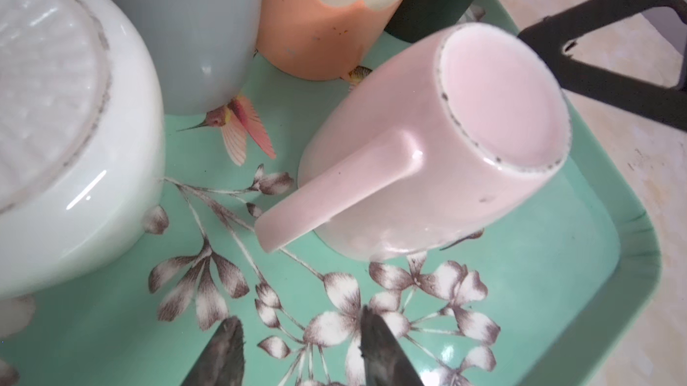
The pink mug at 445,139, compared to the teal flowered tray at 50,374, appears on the right side in the image.
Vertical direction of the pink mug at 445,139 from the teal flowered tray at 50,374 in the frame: up
